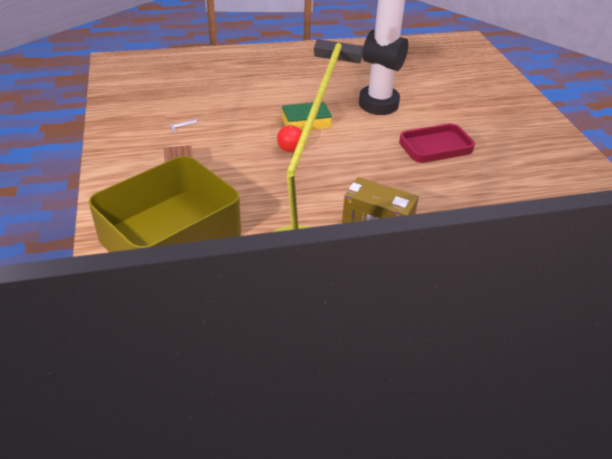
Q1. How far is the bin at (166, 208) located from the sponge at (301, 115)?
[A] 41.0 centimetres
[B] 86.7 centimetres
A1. [A] 41.0 centimetres

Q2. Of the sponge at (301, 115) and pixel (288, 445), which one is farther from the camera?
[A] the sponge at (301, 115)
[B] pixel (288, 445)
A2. [A] the sponge at (301, 115)

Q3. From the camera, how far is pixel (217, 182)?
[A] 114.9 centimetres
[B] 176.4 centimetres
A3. [A] 114.9 centimetres

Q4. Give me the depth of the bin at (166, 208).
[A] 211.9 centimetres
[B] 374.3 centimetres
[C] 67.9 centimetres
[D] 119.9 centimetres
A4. [D] 119.9 centimetres

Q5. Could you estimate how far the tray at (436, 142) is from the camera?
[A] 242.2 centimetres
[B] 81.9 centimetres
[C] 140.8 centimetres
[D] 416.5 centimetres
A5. [C] 140.8 centimetres

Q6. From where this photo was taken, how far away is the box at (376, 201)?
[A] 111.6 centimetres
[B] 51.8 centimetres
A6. [A] 111.6 centimetres

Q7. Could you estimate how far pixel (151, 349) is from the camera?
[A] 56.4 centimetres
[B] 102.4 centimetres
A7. [A] 56.4 centimetres

